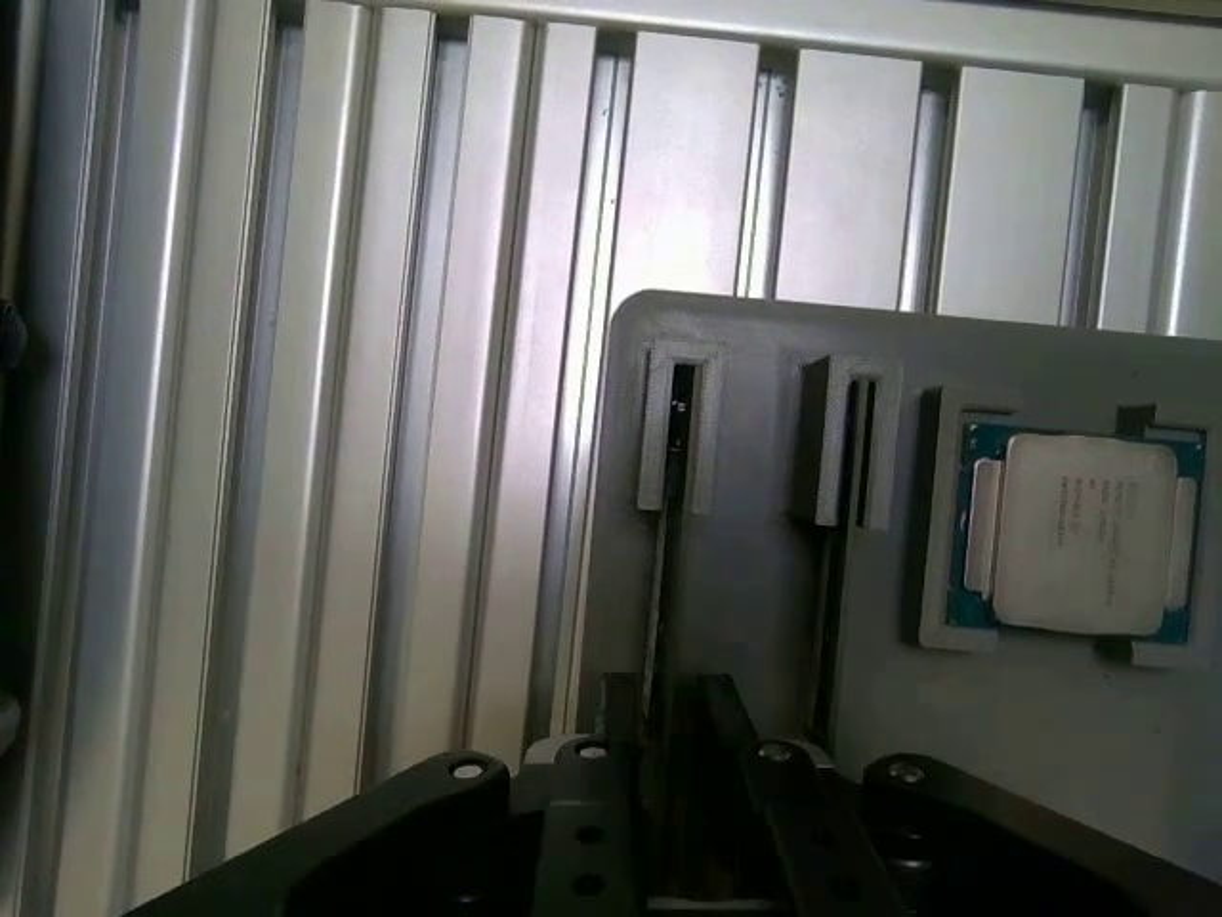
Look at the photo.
<question>How far does the square silver processor chip at (1089, 501) lie from the point of view of this shot?</question>
<answer>16.1cm</answer>
<question>Determine the physical width of the square silver processor chip at (1089, 501).</question>
<answer>3.8cm</answer>
